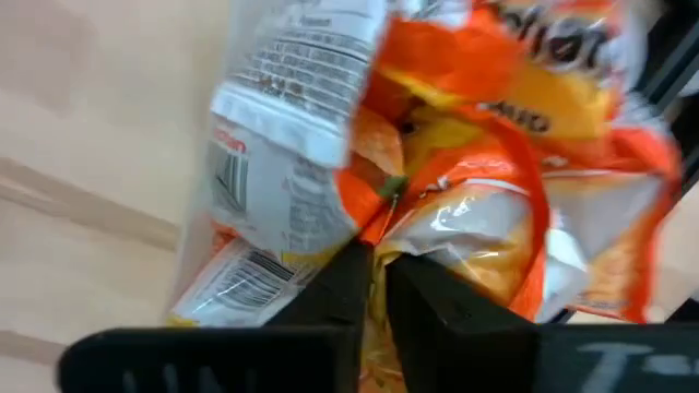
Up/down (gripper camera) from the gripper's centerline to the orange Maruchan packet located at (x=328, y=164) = Up
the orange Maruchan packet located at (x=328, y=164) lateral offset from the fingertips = 15 millimeters left
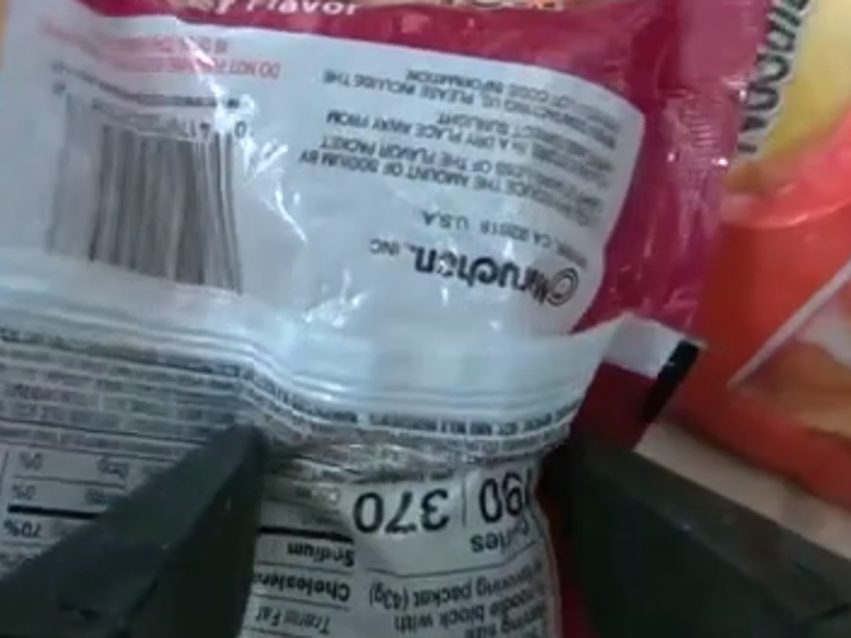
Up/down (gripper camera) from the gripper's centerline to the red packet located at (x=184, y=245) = Up
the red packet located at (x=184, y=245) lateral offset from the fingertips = 29 millimeters left
